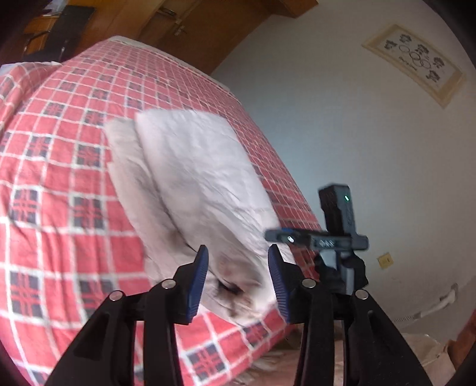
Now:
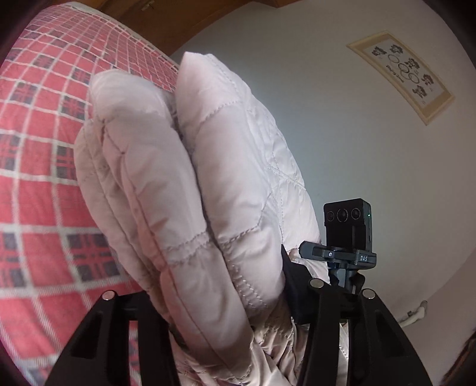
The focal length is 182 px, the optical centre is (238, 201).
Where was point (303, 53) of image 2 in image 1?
[323, 60]
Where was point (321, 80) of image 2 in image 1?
[343, 83]
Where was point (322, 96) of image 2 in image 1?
[346, 99]
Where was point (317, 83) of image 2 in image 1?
[340, 87]
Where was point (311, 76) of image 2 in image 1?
[334, 81]
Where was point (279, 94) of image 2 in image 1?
[309, 102]
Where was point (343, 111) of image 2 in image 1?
[366, 109]
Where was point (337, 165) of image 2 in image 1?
[366, 160]
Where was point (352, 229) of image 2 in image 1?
moved
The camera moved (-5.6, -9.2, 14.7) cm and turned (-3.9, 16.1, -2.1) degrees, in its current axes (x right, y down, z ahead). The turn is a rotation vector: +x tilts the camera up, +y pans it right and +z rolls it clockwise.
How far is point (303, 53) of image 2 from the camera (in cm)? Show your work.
Same point in image 1: (323, 60)
Lens distortion: too large to triangulate
Estimated depth ≈ 107.6 cm
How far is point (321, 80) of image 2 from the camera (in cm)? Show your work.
Same point in image 1: (343, 83)
Lens distortion: too large to triangulate
Estimated depth ≈ 101.6 cm
